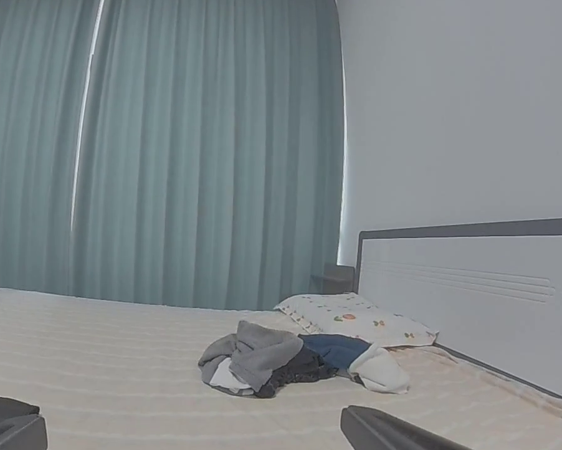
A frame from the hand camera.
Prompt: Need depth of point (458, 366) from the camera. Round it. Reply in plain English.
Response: It's 97 centimeters away.

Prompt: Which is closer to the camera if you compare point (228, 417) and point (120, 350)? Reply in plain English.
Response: Should be point (228, 417).

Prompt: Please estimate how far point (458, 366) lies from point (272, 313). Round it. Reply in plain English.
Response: I get 89 centimeters.

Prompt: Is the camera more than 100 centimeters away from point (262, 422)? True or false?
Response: False.

